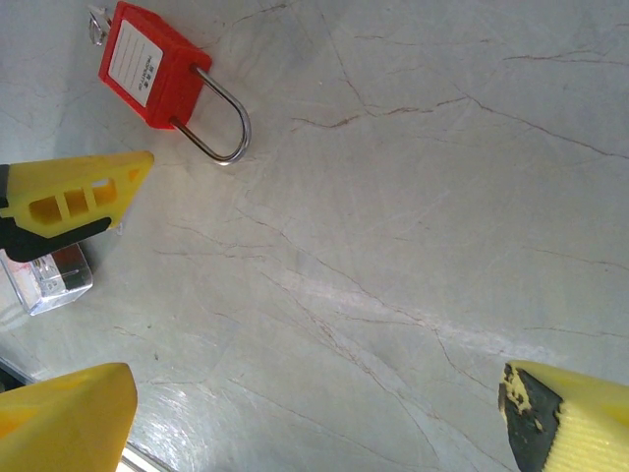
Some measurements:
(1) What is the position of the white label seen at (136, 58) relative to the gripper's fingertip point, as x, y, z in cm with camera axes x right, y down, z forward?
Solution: (-8.0, -11.5, 7.9)
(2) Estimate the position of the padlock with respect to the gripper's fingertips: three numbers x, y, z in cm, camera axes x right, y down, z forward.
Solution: (-7.0, -10.9, 7.5)
